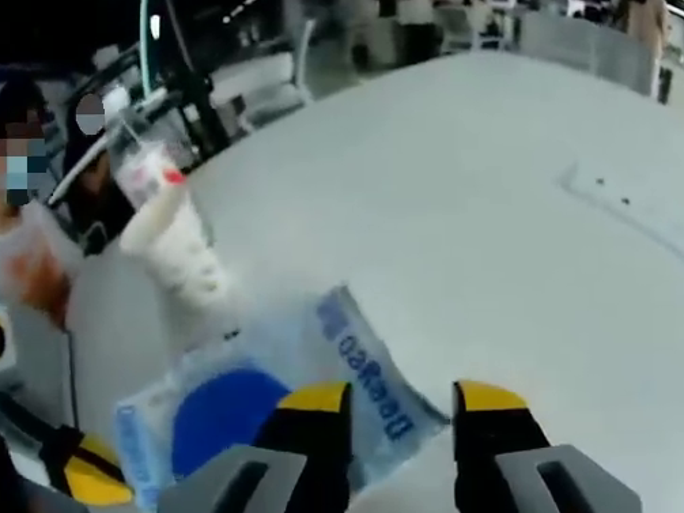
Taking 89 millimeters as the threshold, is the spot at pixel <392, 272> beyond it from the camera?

Yes.

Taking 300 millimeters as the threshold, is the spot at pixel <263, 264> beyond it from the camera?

No.

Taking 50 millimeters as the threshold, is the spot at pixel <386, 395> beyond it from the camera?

Yes.

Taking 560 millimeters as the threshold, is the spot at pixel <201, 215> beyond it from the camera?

No.

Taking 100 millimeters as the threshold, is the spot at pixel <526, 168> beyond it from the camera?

Yes.

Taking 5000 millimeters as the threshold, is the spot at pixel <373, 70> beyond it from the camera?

No.

